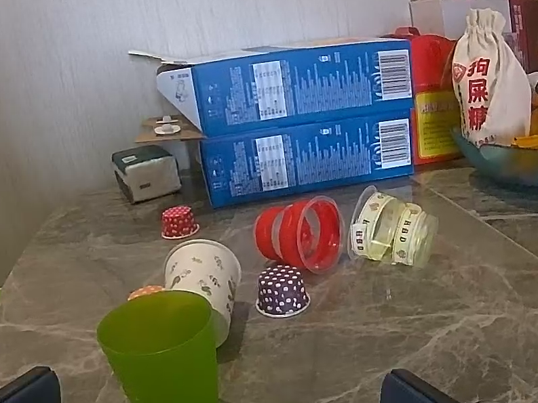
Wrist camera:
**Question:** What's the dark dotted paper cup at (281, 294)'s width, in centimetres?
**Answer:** Approx. 4.3 cm

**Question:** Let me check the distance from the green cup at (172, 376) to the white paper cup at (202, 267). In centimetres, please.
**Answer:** Approx. 14.3 cm

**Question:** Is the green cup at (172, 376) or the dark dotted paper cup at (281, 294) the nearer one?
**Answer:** The green cup

